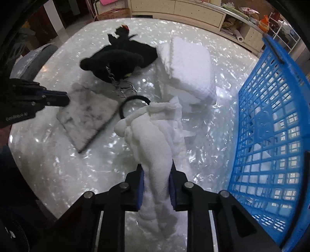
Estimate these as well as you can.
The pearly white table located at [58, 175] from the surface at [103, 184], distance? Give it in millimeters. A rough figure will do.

87 mm

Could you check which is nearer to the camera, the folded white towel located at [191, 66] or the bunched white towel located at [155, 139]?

the bunched white towel

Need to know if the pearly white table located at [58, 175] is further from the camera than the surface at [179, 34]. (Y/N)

N

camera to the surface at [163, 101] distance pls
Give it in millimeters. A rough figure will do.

161 mm

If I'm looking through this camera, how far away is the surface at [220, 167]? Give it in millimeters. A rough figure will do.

138 mm

